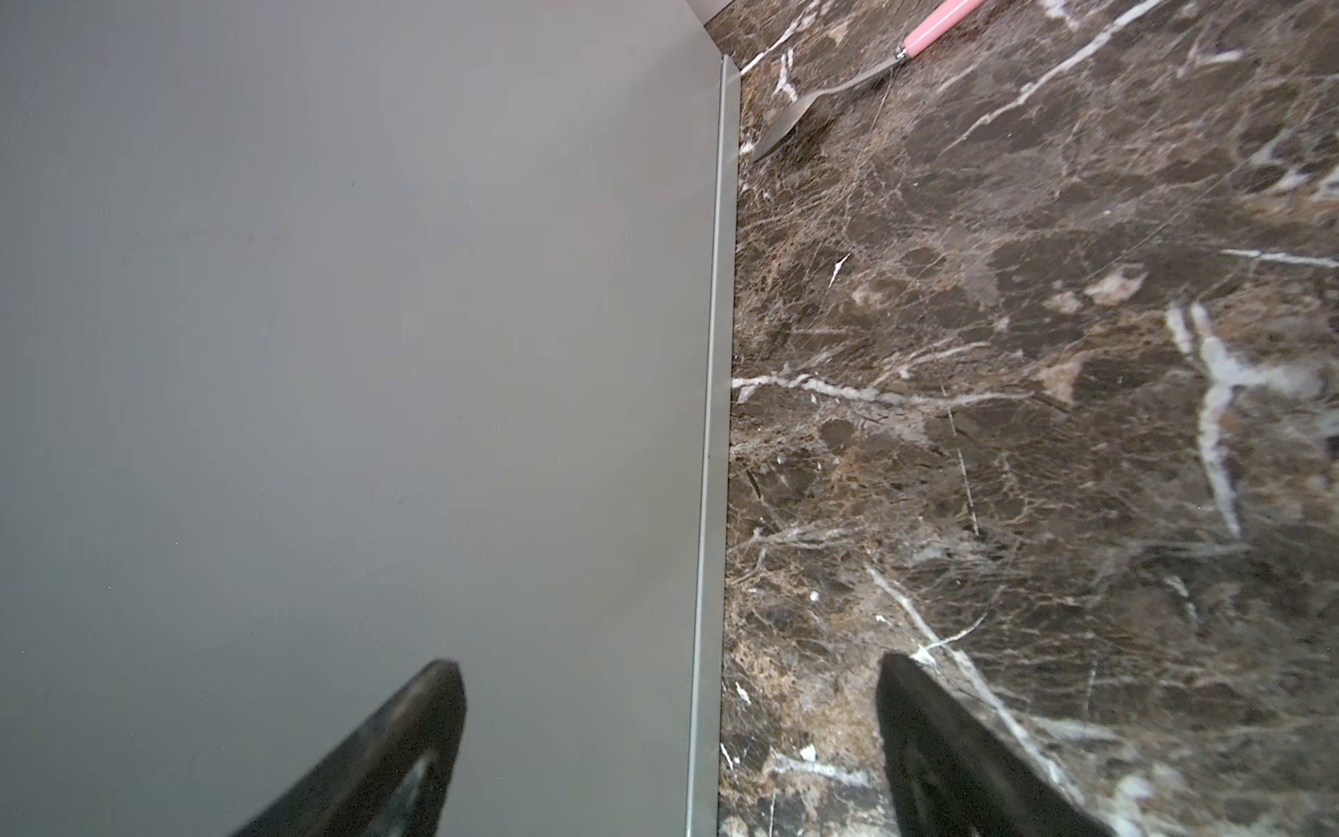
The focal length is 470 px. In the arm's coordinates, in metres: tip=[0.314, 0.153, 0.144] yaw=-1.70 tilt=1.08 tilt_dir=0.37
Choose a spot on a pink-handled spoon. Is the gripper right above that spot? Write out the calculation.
Pink-handled spoon: at (764, 149)
Where the gripper would land: (889, 658)
Offset right in the picture ≈ -0.018 m
Offset up in the picture ≈ 0.271 m
Picture right, in the arm's axes = (cos(yaw), sin(yaw)) = (cos(-1.70), sin(-1.70)) = (-0.129, -0.992)
Picture up, in the arm's axes = (-sin(yaw), cos(yaw)) = (0.992, -0.129)
Move = offset right × picture right + offset up × picture up = -0.018 × (-0.129, -0.992) + 0.271 × (0.992, -0.129) = (0.271, -0.017) m
New position = tip + move = (0.314, 0.153) + (0.271, -0.017) = (0.585, 0.136) m
Length of the move = √(0.271² + (-0.017)²) = 0.272 m
Lined up (within 0.02 m)? 0.272 ≥ 0.02, so no
